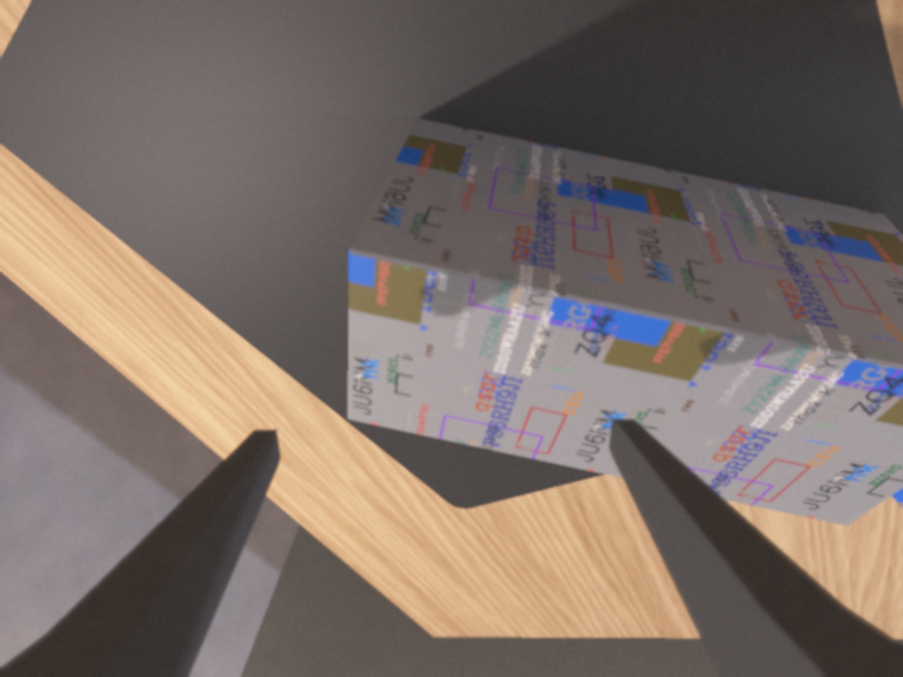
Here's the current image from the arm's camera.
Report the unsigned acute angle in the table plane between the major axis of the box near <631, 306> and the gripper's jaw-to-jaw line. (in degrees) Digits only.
9
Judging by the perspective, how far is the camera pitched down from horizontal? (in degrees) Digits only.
46
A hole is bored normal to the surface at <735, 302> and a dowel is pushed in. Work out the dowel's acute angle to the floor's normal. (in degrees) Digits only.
90
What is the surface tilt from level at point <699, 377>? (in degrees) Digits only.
0
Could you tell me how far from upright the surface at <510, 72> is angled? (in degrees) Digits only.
90
